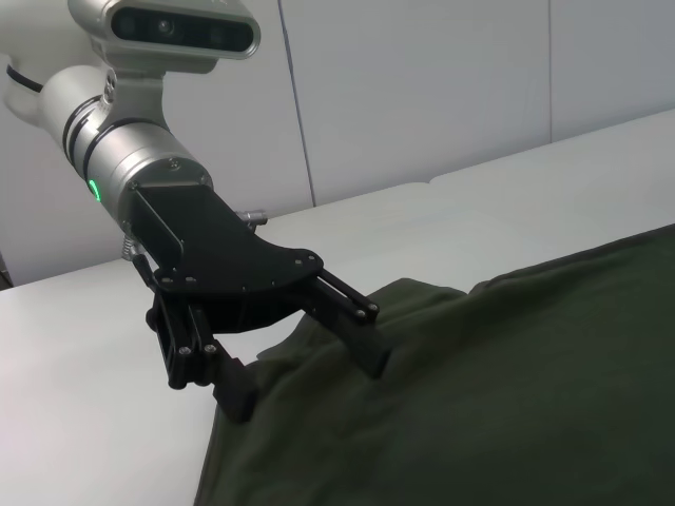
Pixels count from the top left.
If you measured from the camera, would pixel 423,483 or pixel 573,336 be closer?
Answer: Comparing pixel 423,483 and pixel 573,336, the smaller distance from the camera belongs to pixel 423,483.
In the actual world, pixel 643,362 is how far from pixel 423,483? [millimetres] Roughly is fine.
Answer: The straight-line distance between pixel 643,362 and pixel 423,483 is 182mm.
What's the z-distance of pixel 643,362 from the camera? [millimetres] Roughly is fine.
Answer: Along the camera's viewing axis, pixel 643,362 is 437mm out.
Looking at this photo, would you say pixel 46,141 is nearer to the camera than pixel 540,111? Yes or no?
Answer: Yes
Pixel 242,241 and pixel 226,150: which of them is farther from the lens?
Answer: Given pixel 242,241 and pixel 226,150, the farther one from the lens is pixel 226,150.
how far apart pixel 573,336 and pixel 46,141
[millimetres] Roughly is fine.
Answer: Between pixel 573,336 and pixel 46,141, the distance is 633mm.
